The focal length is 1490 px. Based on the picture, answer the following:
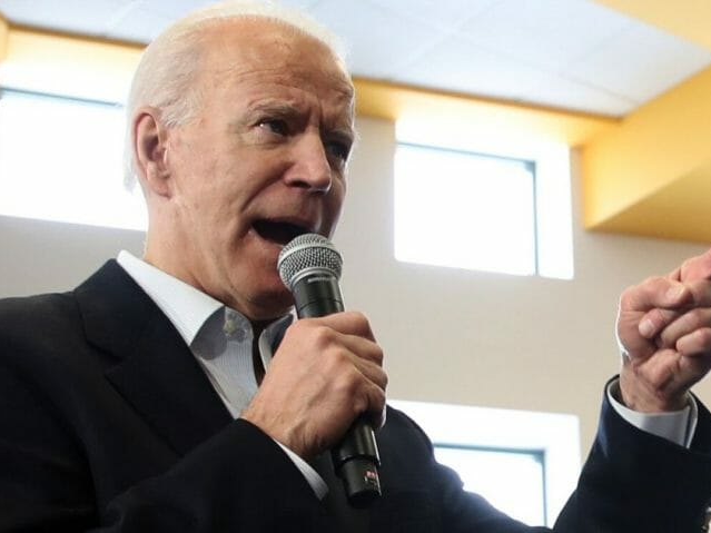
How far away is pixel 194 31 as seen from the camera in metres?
2.05

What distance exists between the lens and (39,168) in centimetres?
620

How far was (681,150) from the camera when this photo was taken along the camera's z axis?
6502 millimetres

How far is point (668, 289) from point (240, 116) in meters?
0.60

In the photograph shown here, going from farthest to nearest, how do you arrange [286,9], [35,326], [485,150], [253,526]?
[485,150]
[286,9]
[35,326]
[253,526]

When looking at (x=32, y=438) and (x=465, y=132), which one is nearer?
(x=32, y=438)

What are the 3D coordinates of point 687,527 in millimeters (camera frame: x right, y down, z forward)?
(390, 307, 1754)

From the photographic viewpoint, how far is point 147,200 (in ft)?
6.83

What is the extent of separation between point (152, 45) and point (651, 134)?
4804mm

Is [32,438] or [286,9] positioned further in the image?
[286,9]

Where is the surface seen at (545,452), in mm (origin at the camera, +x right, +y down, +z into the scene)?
(865, 845, 6779)

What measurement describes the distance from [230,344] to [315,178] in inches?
9.1

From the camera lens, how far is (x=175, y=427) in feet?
5.39

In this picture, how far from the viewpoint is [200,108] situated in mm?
1982

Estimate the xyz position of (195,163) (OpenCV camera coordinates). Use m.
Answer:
(-0.21, -0.14, 1.95)

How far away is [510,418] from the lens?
6528 millimetres

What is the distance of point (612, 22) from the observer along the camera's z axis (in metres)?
5.93

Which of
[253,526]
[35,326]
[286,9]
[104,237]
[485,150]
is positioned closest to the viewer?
[253,526]

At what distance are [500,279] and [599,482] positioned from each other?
484 centimetres

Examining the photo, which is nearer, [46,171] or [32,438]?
[32,438]

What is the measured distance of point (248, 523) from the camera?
1422 millimetres

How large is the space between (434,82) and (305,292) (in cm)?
495

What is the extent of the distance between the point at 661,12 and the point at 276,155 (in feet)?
11.8
